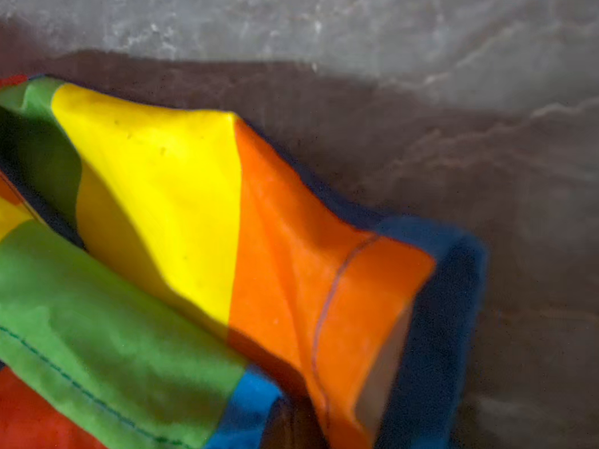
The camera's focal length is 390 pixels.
Measure how far pixel <376, 368> and pixel <101, 222> are from each other. [cm] They're about 8.8 centimetres apart.
Pixel <240, 405> is how far from the camera? [cm] Somewhere near 9.3 centimetres.
Pixel <101, 222> or pixel <499, 192>: which one is farther away from the camera? That's pixel <101, 222>.
Which is nearer in depth, pixel <186, 124> or pixel <376, 368>? That would be pixel <376, 368>.
